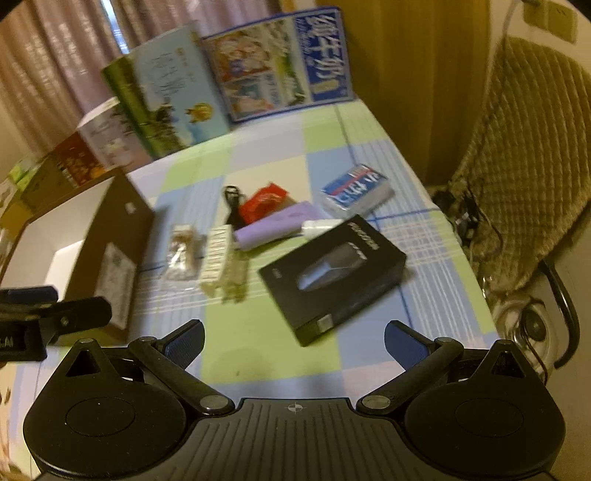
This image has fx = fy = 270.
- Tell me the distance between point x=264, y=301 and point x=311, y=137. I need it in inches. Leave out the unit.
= 12.8
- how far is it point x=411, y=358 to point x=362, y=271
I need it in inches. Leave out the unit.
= 6.4
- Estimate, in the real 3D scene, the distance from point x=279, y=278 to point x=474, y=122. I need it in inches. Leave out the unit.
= 35.0
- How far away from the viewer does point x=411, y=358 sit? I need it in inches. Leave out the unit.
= 4.0
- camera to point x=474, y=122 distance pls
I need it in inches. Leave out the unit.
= 27.7
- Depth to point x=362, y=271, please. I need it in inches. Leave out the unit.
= 10.2
